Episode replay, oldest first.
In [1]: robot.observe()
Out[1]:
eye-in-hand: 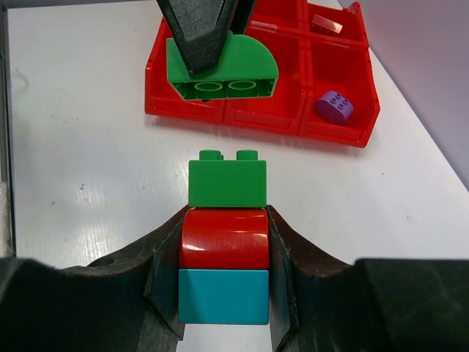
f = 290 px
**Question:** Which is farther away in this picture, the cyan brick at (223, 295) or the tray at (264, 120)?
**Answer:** the tray

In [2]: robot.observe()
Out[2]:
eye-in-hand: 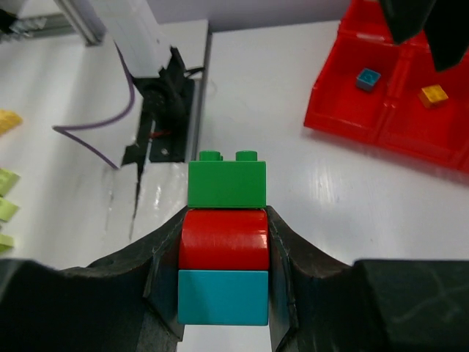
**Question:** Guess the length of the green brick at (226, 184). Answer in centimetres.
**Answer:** 3cm

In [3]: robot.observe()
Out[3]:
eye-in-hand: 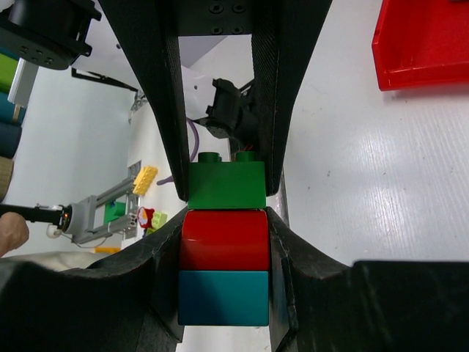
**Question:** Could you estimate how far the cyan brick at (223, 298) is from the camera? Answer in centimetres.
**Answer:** 10cm

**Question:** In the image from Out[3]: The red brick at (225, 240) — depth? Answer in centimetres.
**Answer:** 10cm

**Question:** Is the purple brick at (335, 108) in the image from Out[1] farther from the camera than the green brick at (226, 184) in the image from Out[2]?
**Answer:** yes

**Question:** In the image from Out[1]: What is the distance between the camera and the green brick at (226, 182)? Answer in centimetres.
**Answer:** 11cm

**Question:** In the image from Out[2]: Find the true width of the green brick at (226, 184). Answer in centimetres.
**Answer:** 2cm

